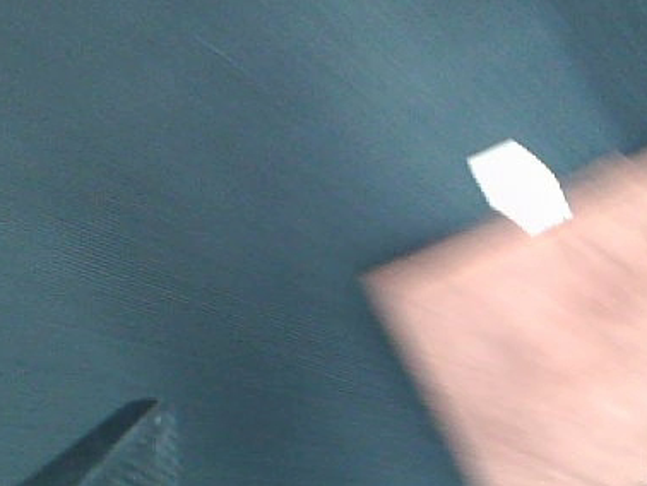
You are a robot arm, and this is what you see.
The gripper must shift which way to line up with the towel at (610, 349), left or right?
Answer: Right.
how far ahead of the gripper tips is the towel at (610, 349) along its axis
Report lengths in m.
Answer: Approximately 0.277 m.
